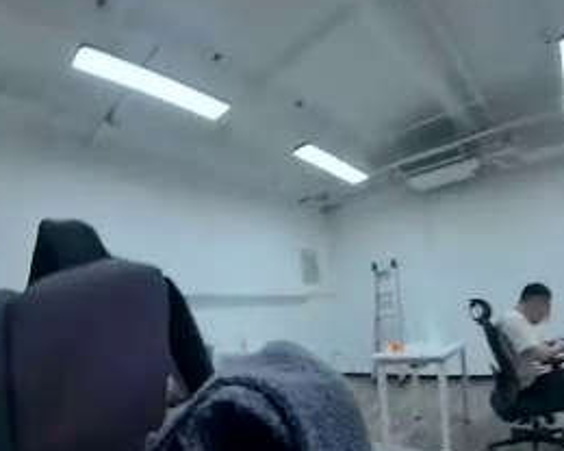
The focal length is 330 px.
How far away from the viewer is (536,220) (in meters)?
3.454

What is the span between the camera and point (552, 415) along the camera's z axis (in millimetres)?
1443

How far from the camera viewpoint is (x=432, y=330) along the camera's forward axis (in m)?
2.645

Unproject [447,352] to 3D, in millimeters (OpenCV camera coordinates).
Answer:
(1228, 916, 2117)

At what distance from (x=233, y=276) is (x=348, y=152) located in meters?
2.312

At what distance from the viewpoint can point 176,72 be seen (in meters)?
3.000

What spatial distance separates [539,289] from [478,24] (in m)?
2.532

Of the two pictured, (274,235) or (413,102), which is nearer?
(413,102)

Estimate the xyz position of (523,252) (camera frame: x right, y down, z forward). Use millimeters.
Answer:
(3019, 250, 3493)

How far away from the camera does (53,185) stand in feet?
9.734

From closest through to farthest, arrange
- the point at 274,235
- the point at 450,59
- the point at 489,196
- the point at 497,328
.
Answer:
the point at 497,328 < the point at 450,59 < the point at 489,196 < the point at 274,235

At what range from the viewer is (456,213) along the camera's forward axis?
4280 millimetres

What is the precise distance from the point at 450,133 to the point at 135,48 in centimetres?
387.0

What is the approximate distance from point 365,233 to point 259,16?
3694 mm

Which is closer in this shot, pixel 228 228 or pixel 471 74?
pixel 471 74

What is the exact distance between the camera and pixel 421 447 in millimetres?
2064

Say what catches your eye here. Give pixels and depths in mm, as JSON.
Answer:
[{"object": "seated person", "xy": [543, 363], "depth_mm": 1456}]

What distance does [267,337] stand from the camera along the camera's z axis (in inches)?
172.05
